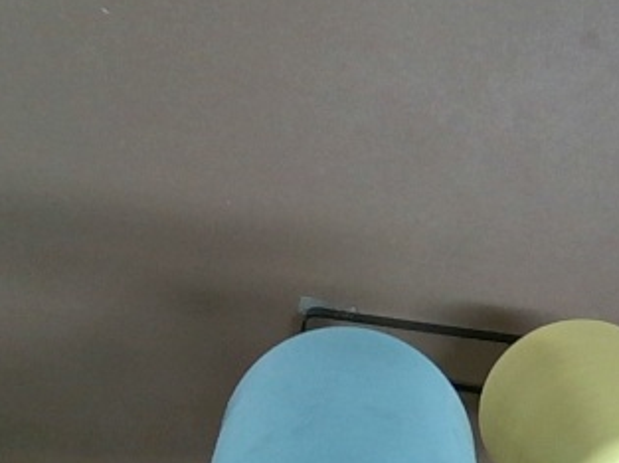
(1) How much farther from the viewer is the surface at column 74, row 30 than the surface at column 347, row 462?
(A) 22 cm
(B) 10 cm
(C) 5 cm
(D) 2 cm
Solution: (A) 22 cm
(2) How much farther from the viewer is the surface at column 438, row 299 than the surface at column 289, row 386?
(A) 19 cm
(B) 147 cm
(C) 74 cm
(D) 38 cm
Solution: (A) 19 cm
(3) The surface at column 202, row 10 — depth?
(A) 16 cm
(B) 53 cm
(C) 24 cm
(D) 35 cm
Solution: (D) 35 cm
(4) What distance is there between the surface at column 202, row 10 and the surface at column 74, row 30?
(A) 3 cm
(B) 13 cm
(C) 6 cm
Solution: (C) 6 cm
